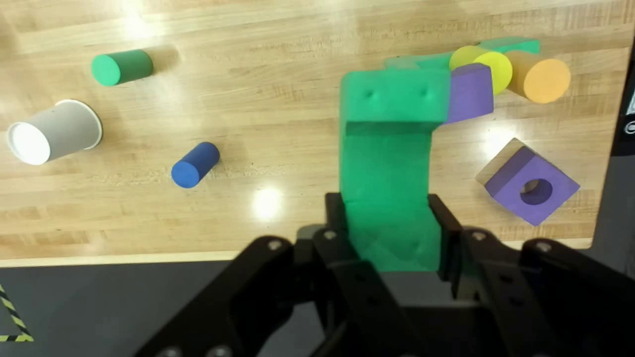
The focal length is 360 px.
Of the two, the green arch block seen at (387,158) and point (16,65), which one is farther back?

point (16,65)

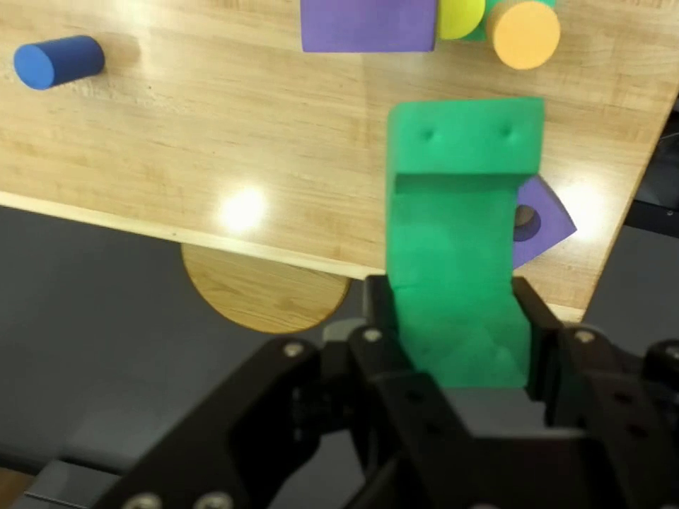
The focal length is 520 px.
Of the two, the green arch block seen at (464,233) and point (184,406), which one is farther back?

point (184,406)

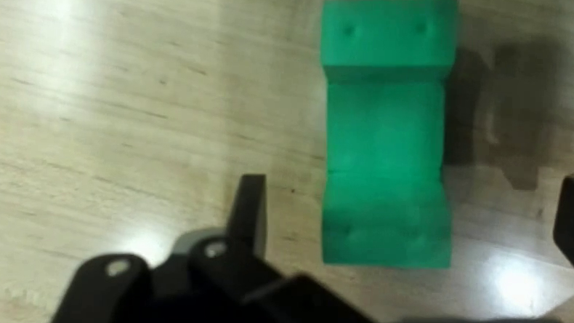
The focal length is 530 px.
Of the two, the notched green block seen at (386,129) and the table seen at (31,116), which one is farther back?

table

